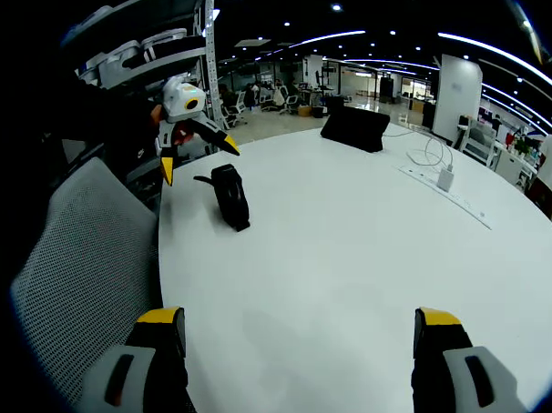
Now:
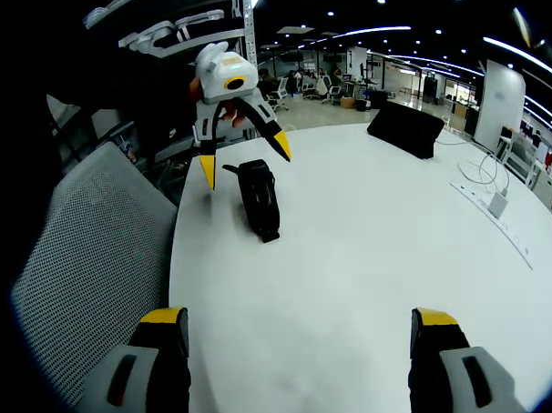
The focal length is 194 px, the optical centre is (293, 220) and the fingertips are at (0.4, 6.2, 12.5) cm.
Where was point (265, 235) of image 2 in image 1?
[238, 225]
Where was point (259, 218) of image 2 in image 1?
[231, 213]
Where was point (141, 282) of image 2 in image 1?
[132, 284]
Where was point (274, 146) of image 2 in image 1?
[227, 148]
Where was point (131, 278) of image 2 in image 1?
[123, 280]
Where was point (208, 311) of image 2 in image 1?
[194, 310]
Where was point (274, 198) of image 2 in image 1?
[243, 194]
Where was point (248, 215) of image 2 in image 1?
[222, 211]
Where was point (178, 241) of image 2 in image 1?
[163, 245]
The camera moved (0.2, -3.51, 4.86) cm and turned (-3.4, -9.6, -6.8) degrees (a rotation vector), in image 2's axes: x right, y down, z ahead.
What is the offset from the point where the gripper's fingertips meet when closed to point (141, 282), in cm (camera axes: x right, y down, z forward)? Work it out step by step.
Match in image 1: (132, 284)
Lens distortion: too large to triangulate
Estimated depth ≈ 19.8 cm
Right of the camera ≈ -21.2 cm
Down from the camera ≈ 8.6 cm
Offset = (right, down, depth) - fingertips = (-21.2, 8.6, 19.8) - (0.4, 6.2, 12.5) = (-21.6, 2.4, 7.3) cm
If I closed now, would that point be between the fingertips? no
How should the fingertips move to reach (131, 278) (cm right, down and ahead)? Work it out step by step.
Match in image 1: (123, 280)
Lens distortion: too large to triangulate
Estimated depth ≈ 18.2 cm
Right of the camera ≈ -21.6 cm
Down from the camera ≈ 7.7 cm
Offset = (right, down, depth) - fingertips = (-21.6, 7.7, 18.2) - (0.4, 6.2, 12.5) = (-22.0, 1.5, 5.7) cm
If I closed now, would that point be between the fingertips? no
